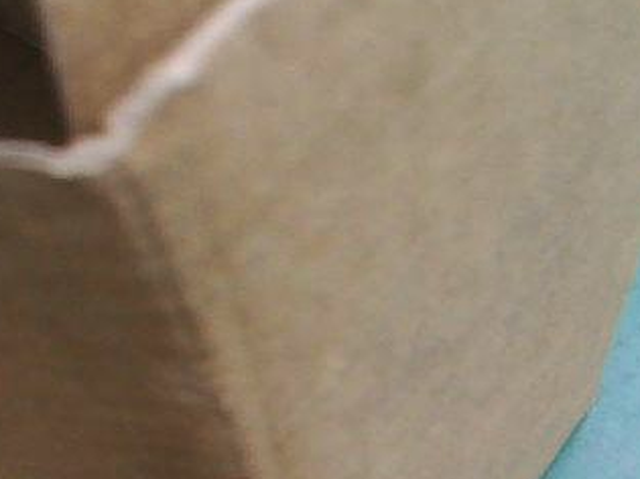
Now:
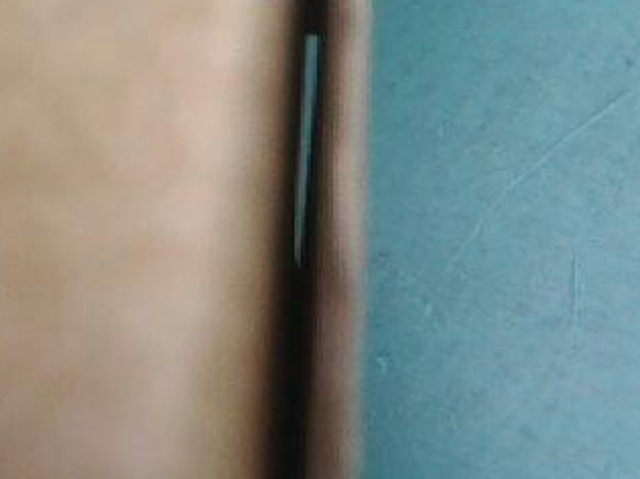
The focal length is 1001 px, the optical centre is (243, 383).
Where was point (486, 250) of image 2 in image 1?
out of view
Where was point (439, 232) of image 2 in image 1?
out of view
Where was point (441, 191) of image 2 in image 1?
out of view
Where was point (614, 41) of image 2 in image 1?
out of view
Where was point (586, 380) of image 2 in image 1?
out of view
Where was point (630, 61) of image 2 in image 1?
out of view
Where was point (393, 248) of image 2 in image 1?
out of view
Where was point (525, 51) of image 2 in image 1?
out of view
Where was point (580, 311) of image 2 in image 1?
out of view
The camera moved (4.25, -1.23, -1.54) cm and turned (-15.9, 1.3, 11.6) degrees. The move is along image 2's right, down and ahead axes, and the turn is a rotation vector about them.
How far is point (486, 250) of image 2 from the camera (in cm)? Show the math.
Same point in image 1: out of view, so can't triangulate
Depth by eye ≈ 23.8 cm
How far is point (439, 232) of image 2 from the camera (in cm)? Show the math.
Same point in image 1: out of view, so can't triangulate
Depth by eye ≈ 24.1 cm
